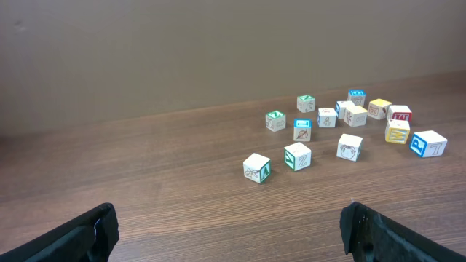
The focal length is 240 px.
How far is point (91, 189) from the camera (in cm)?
38.5
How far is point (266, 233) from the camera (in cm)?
27.9
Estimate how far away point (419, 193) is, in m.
0.305
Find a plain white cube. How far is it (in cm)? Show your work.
Pixel: (350, 142)
Edges: (346, 158), (352, 135)
Size in the image = √((352 − 346)² + (158 − 135)²) = 24 px
True size ≈ 3.9 cm
Distance from the camera = focal length × true size / size in the image = 240 × 3.9 / 24 = 39.0 cm
